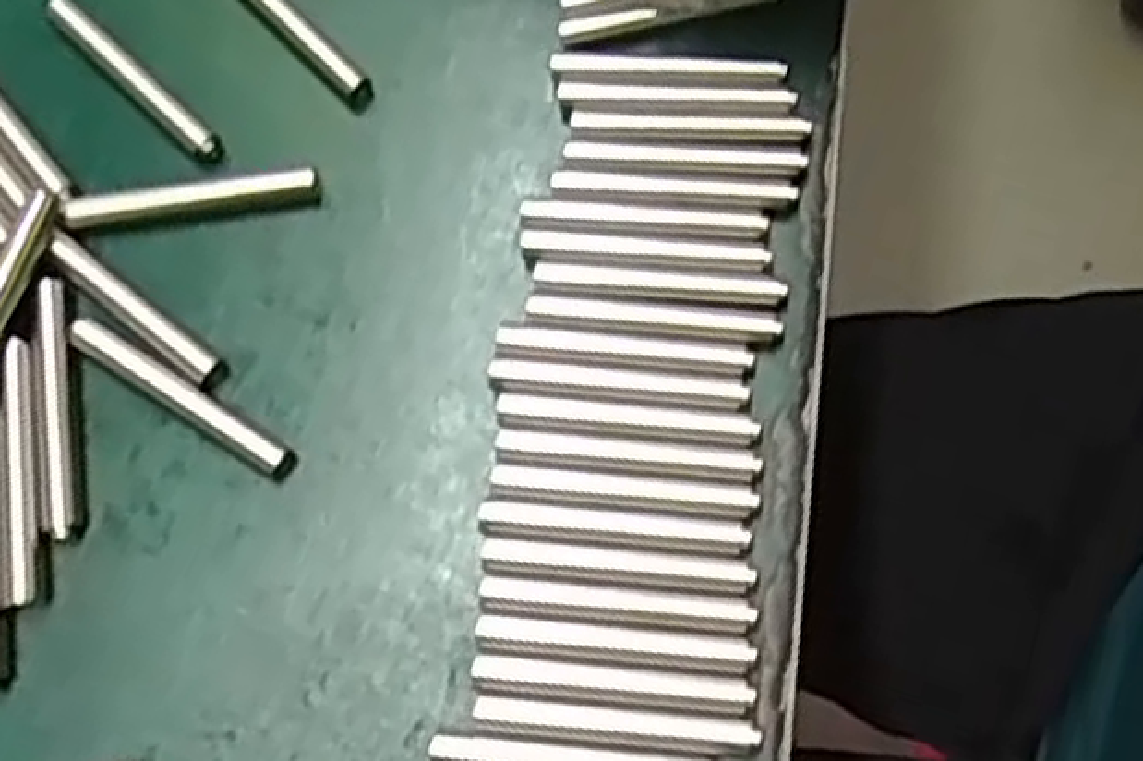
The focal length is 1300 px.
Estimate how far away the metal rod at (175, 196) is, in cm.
30.6
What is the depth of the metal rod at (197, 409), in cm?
28.8
